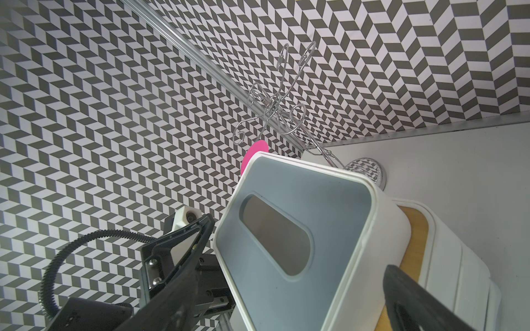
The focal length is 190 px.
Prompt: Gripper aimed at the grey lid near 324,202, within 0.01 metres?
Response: No.

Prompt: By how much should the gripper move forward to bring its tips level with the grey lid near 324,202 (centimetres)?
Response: Looks like 4 centimetres.

